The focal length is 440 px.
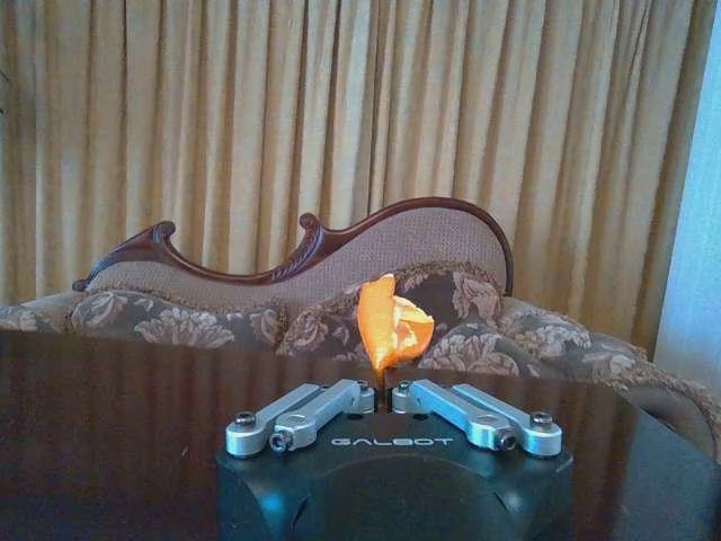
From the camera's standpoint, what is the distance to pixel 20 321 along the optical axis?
4.342 ft

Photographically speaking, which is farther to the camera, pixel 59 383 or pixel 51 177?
pixel 51 177

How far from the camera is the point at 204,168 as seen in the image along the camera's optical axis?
219.6cm

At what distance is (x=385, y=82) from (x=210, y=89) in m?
0.858

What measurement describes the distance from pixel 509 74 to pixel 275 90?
1.155 meters

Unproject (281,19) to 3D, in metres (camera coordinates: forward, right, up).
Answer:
(2.106, -0.357, 1.224)

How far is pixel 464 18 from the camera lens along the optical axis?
6.967 feet

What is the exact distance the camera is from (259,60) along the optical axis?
6.951 feet

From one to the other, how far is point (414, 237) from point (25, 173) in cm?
199.2

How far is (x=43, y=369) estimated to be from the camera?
1.444ft

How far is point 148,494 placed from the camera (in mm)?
274

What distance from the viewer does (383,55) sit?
2.125 m

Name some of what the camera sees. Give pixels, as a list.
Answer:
- orange scrap (393,322)

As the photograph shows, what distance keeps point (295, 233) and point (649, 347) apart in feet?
6.217

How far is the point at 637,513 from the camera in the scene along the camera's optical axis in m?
0.301

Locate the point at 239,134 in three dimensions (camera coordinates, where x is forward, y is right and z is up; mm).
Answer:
(2170, -572, 687)

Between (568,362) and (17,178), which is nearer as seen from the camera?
(568,362)

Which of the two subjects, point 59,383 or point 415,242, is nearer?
point 59,383
